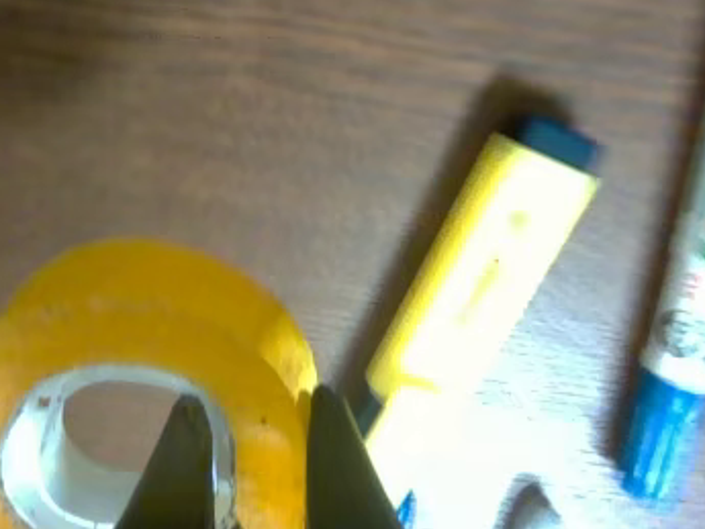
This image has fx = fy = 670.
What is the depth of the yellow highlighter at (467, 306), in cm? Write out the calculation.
Physical size: about 2.7 cm
Edges: (417, 276), (510, 332)
Apparent size = sqrt((510 - 417)^2 + (332 - 276)^2) = 109 px
Depth = focal length * physical size / apparent size = 670 * 2.7 / 109 = 16.6 cm
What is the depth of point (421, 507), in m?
0.20
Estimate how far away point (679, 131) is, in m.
0.17
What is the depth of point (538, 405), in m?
0.19
